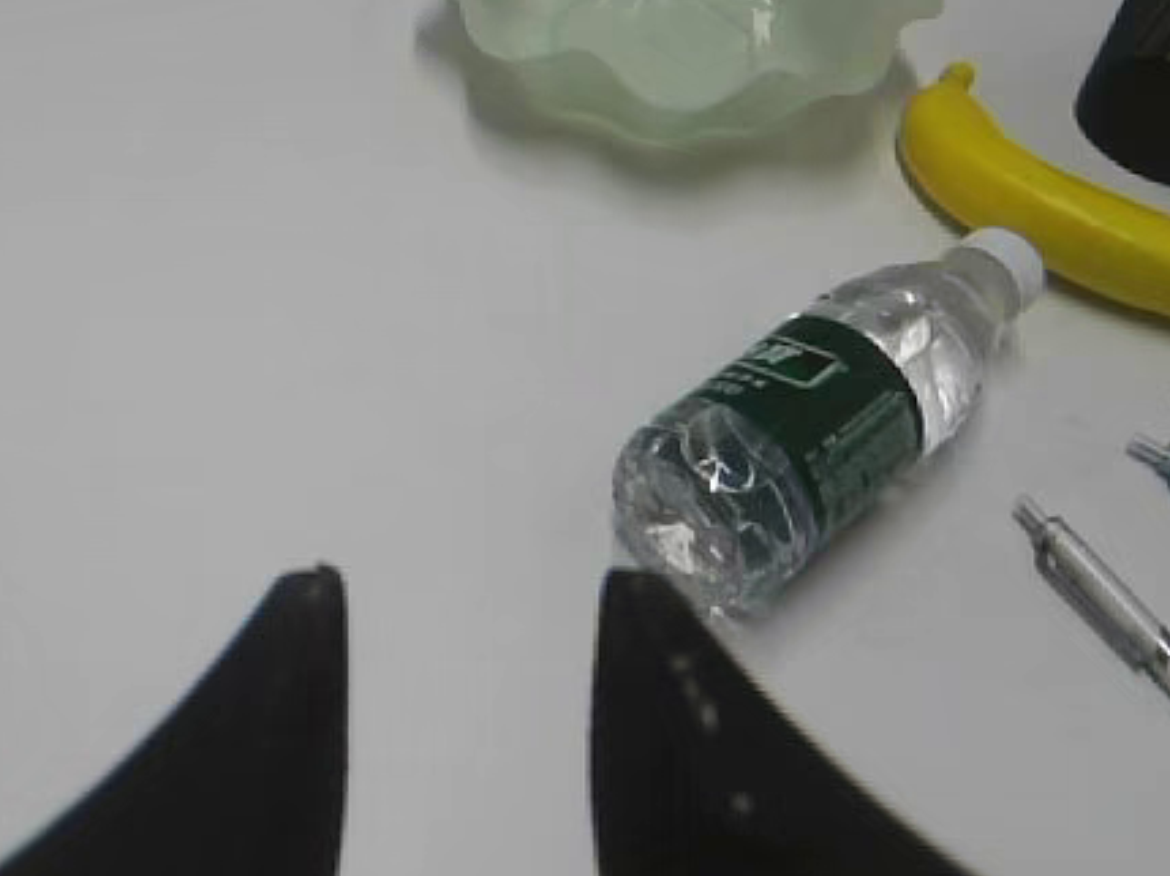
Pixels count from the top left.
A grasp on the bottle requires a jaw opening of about 5.7 cm.
